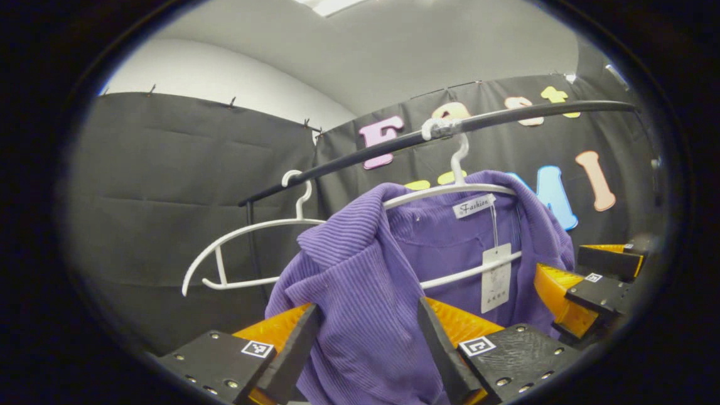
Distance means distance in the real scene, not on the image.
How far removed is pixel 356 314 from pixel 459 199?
152 millimetres

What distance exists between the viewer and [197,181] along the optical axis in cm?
77.2

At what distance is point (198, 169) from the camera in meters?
0.786

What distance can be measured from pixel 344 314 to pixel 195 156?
1.164m

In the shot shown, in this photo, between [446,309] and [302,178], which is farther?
[302,178]

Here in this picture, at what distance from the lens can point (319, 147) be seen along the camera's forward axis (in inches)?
57.32

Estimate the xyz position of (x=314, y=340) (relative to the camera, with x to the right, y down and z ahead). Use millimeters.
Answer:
(-33, 113, 110)

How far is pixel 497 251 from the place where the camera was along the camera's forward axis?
17.1 cm

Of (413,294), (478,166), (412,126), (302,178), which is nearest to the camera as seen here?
(413,294)

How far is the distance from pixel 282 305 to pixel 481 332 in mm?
136

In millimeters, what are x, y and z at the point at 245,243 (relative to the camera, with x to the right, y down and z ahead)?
(-587, 242, 888)

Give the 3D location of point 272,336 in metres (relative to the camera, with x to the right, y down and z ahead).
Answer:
(-0.049, 0.084, 0.079)

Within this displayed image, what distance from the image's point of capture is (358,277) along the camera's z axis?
11.6cm

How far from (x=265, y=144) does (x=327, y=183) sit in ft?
1.673

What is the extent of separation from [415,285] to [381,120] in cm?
127.1

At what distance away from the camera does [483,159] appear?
73.0 cm

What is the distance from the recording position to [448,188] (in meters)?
0.171

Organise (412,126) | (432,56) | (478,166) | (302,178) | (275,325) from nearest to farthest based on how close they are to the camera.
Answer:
(275,325)
(302,178)
(478,166)
(412,126)
(432,56)

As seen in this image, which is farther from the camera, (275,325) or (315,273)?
(315,273)

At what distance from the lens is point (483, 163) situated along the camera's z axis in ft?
2.376

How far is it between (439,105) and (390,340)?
1235 mm

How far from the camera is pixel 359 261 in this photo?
11.8 centimetres
